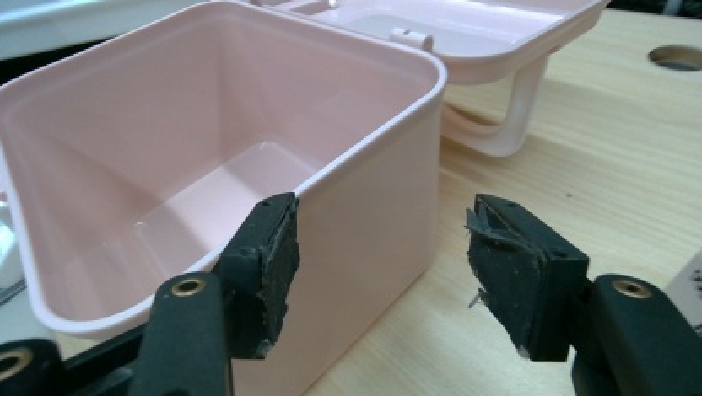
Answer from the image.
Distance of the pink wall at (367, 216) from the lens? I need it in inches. Around 5.8 inches
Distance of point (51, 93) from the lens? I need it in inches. Around 8.9 inches
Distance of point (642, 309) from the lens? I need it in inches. Around 2.4 inches
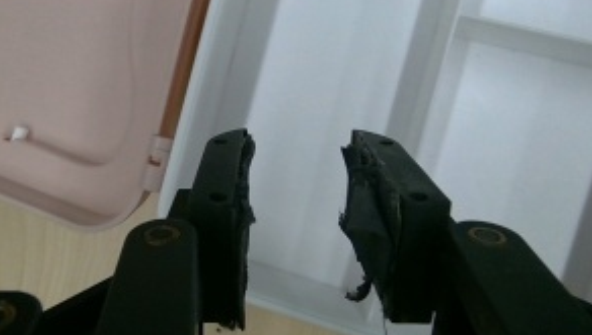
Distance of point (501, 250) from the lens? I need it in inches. Around 2.7 inches
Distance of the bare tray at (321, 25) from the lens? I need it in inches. Around 6.9 inches
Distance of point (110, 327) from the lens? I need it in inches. Around 2.1 inches
